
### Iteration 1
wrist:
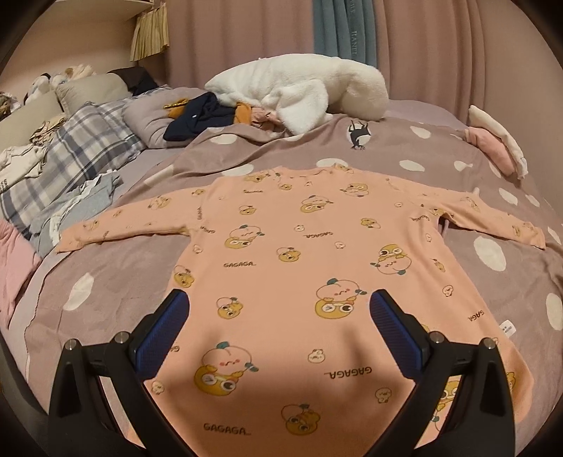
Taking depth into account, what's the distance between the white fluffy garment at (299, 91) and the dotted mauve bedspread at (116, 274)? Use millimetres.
548 mm
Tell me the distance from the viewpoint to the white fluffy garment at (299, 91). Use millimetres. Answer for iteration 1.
471 mm

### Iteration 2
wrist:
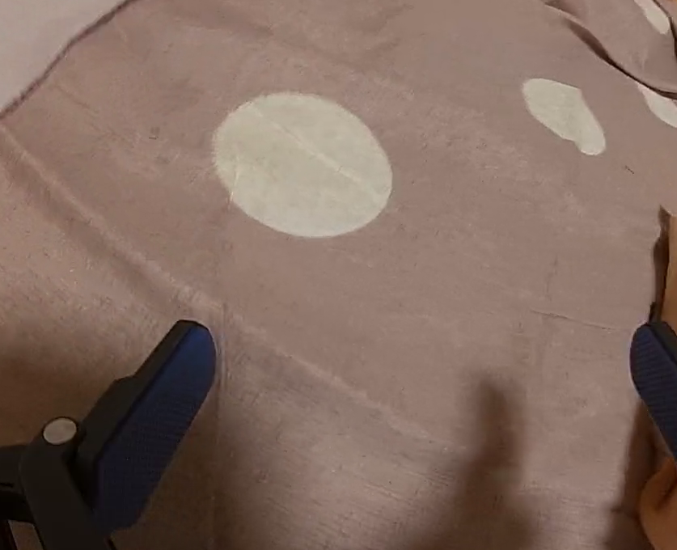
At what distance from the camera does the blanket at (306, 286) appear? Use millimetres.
146 mm
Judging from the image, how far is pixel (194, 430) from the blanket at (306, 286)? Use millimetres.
54 mm
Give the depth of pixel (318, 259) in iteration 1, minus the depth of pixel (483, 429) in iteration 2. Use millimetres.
76 mm
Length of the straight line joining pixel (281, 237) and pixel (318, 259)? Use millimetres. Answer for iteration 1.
54 mm
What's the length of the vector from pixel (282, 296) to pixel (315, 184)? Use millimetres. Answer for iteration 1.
216 mm
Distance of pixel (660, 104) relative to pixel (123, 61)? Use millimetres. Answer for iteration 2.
415 mm
